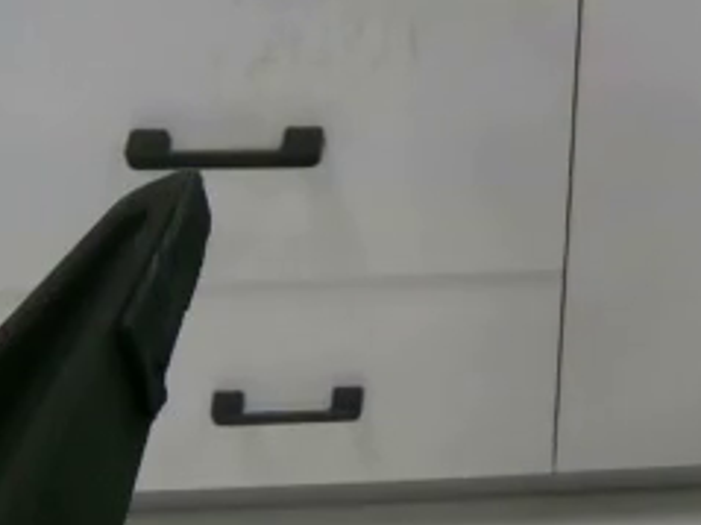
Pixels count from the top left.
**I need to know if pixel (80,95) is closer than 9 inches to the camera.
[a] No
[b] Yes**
a

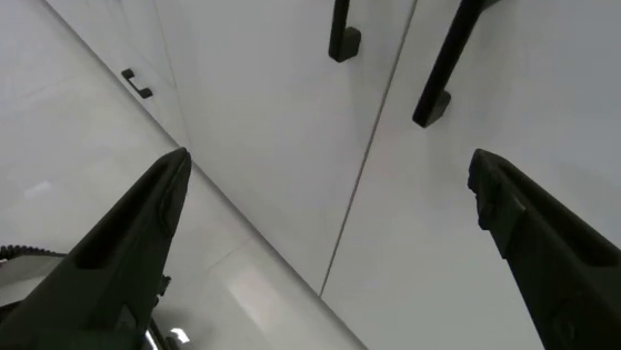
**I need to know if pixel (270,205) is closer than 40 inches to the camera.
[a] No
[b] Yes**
b

